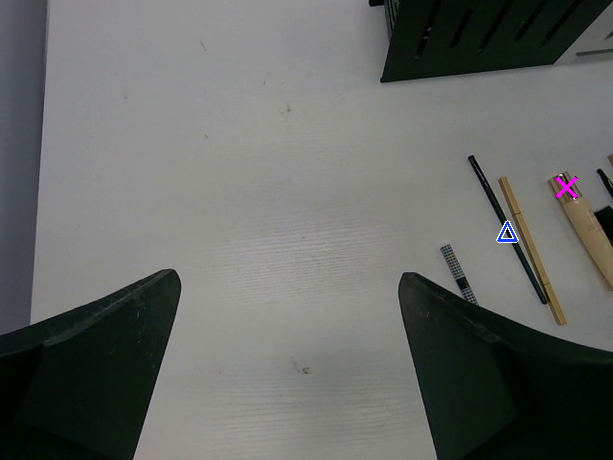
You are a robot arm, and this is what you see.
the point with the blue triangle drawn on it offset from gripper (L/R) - 20.9 cm to the right
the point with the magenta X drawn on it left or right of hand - right
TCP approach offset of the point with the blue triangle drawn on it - 15.8 cm
